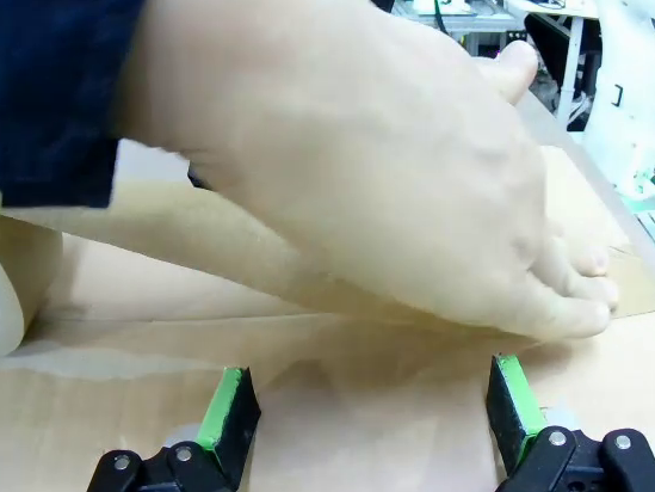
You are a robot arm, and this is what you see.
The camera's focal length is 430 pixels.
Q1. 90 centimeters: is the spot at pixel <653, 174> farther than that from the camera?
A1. No

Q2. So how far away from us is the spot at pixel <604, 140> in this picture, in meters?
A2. 0.556 meters

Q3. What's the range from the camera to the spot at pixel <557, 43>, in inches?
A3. 67.2 inches

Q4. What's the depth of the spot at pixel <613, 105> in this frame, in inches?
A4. 20.3 inches

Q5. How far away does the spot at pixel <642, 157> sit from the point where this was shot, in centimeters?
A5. 52.7 centimeters

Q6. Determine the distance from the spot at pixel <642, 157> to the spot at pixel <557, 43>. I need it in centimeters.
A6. 156.9 centimeters

